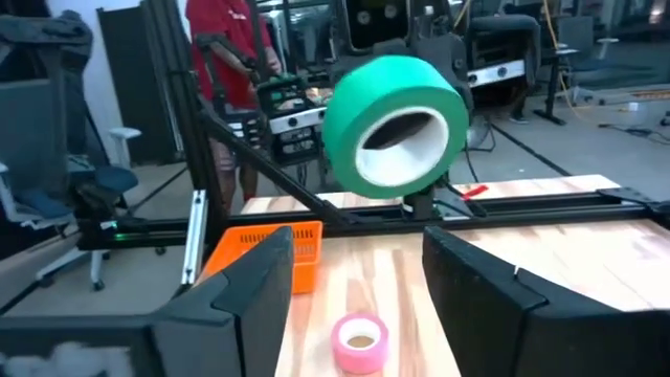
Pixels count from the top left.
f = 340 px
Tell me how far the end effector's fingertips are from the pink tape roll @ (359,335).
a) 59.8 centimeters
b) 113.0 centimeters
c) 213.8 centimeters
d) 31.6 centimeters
d
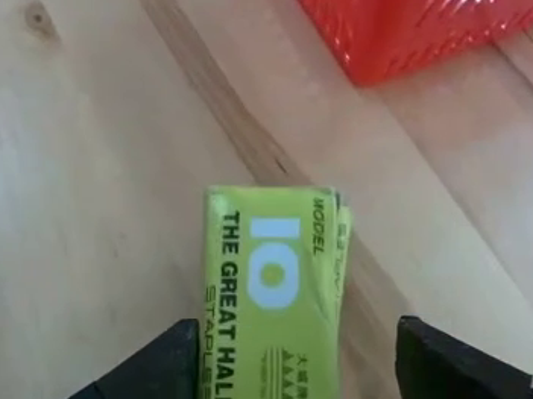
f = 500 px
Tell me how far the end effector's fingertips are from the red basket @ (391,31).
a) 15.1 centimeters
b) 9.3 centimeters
b
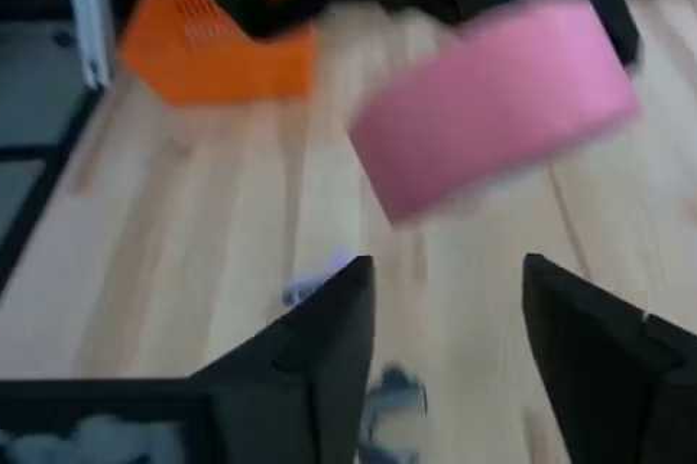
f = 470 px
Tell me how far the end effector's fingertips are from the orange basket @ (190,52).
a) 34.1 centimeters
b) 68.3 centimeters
a
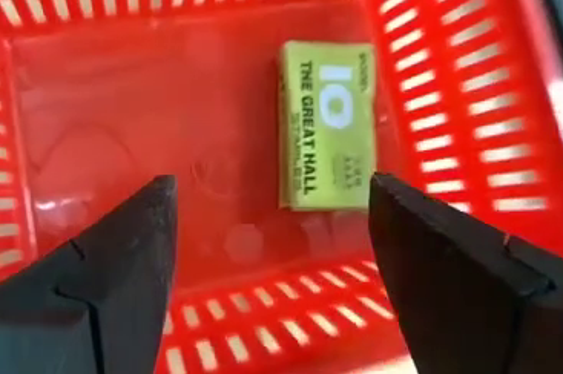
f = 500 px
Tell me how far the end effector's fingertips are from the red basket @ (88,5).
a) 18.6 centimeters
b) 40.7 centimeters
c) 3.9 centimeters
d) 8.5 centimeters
d
